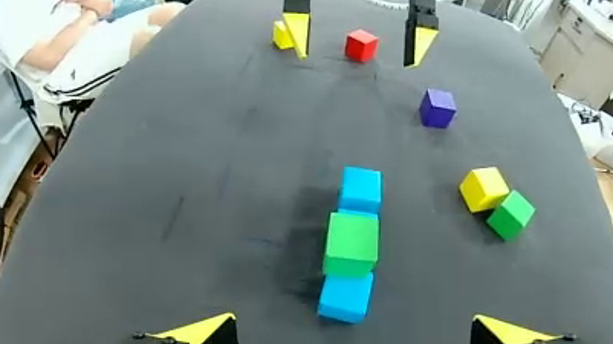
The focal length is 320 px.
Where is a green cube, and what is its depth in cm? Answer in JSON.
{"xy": [353, 234], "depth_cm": 19.3}
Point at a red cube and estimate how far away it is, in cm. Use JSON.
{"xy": [363, 43], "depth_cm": 37.5}
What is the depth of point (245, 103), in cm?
32.1
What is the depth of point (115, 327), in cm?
17.9
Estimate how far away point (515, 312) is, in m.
0.24
